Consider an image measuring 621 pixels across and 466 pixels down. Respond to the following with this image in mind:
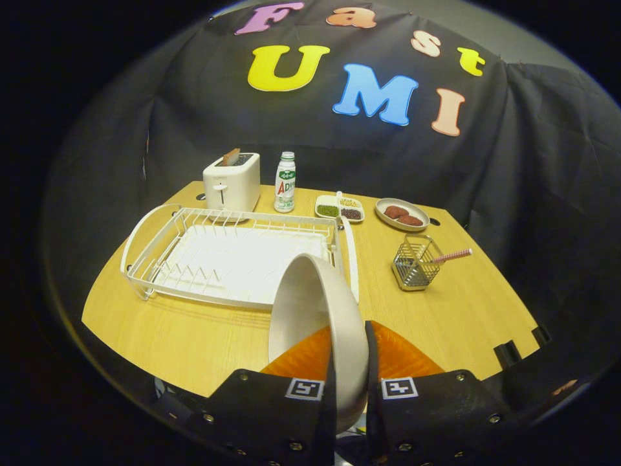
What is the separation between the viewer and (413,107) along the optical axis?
2.351 ft

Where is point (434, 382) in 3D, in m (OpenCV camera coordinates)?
(0.044, 0.068, 0.052)

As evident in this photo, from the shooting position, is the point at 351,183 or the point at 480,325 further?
the point at 351,183

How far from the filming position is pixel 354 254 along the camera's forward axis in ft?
0.93

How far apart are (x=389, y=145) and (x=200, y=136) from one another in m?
0.83

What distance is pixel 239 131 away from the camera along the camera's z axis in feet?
2.42

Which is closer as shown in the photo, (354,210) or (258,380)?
(258,380)

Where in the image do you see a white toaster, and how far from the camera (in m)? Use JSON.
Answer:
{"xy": [232, 183], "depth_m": 0.482}

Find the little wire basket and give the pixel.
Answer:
(414, 264)

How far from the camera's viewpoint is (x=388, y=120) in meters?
0.76

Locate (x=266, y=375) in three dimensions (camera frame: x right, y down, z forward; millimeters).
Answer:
(-23, 68, 70)

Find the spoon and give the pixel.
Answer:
(451, 256)

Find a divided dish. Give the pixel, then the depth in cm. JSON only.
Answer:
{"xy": [339, 208], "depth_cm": 65.1}

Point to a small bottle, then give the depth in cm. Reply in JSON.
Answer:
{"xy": [285, 182], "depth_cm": 56.2}

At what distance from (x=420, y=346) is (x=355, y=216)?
448 mm

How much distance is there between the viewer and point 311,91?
0.67 m

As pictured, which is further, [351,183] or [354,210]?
[351,183]

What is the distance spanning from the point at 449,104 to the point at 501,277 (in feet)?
3.12

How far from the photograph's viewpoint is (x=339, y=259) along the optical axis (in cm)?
37.9

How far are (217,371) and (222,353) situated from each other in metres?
0.04

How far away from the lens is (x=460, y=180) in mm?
892

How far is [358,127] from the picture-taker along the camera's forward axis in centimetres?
77.1

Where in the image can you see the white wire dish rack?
(222, 259)
